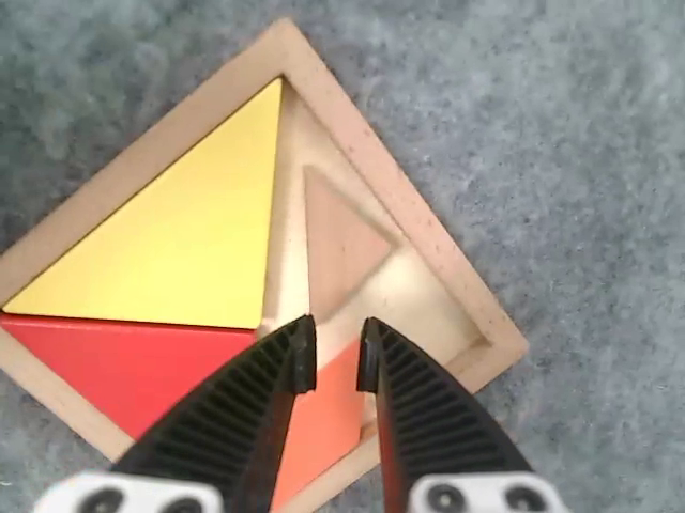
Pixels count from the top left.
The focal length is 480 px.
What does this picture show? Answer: A gripper with black ribbed fingers is over a wooden tray holding yellow, red, orange and plain wood flat pieces, on a mottled grey surface.
How far from the camera would you say the square wooden tray at pixel column 432, row 239 is? Use a full sentence. Answer: The camera sees the square wooden tray at pixel column 432, row 239 at a depth of 14.5 cm.
Could you work out the distance between the spot at pixel column 41, row 294 and the square wooden tray at pixel column 432, row 239? Use a full sentence. Answer: The straight-line distance between the spot at pixel column 41, row 294 and the square wooden tray at pixel column 432, row 239 is 11.1 cm.
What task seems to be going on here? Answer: The gripper seems to be placing or removing pieces of a shape puzzle in its tray.
In this picture, how far from the camera is the large yellow triangle at pixel column 182, row 246? Use a full sentence. Answer: The large yellow triangle at pixel column 182, row 246 lies at roughly 13.5 cm from the camera.
